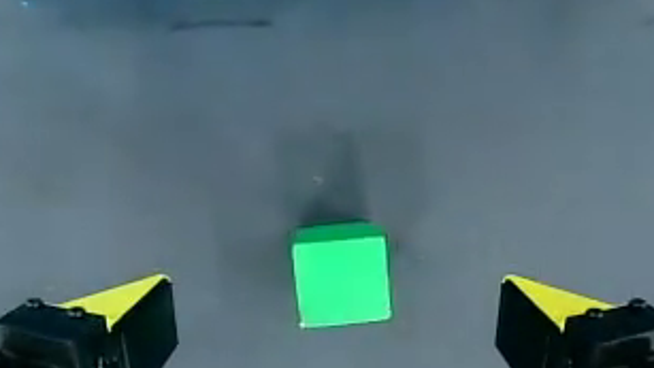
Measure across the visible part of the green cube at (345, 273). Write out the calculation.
Real size ≈ 2.8 cm
Edge pixels: (294, 278), (385, 270)
Size in the image = √((385 − 294)² + (278 − 270)²) = 91 px
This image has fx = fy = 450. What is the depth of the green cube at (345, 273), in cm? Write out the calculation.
Distance = focal length × real size / size in the image = 450 × 2.8 / 91 = 13.8 cm
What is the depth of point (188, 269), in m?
0.159
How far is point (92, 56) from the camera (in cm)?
16.0
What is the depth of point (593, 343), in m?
0.071
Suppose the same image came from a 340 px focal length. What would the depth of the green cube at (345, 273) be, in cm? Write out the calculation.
Distance = focal length × real size / size in the image = 340 × 2.8 / 91 = 10.5 cm
